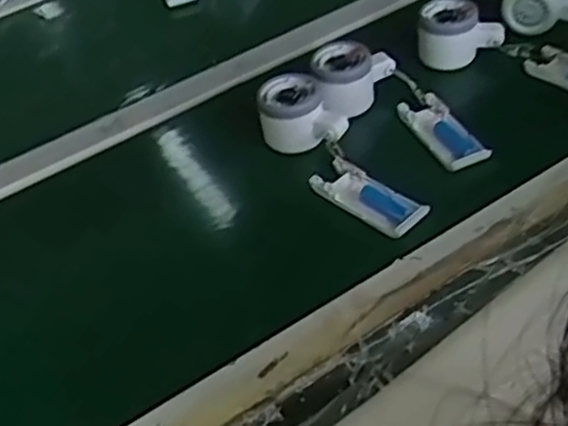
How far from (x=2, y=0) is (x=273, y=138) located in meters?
0.482

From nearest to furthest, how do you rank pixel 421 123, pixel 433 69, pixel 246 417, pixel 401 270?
pixel 246 417, pixel 401 270, pixel 421 123, pixel 433 69

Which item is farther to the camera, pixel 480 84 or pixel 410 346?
pixel 480 84

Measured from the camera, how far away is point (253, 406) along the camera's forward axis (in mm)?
506

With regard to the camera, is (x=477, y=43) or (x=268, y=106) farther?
(x=477, y=43)

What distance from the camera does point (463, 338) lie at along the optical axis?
523 millimetres

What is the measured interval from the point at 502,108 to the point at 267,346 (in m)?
0.393

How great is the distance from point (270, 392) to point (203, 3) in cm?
56.9

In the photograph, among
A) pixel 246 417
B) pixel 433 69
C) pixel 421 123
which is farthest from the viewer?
pixel 433 69

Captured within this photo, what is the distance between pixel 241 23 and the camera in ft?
3.393

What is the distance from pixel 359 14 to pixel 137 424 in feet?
1.939

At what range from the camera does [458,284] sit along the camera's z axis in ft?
1.793

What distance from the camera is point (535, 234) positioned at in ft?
1.896

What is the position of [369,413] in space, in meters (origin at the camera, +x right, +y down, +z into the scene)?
(0.057, 0.134, 0.489)

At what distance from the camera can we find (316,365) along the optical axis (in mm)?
526

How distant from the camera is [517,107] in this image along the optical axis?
2.449ft

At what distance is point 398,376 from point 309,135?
26.0 centimetres

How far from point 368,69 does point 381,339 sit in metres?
0.282

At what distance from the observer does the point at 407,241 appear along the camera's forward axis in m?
0.605

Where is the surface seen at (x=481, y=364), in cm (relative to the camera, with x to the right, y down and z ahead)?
(13.8, 10.6, 51.0)

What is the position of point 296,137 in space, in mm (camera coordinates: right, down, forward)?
(11, -69, 684)

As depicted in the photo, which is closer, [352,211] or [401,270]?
[401,270]

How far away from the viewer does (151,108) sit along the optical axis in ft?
2.526
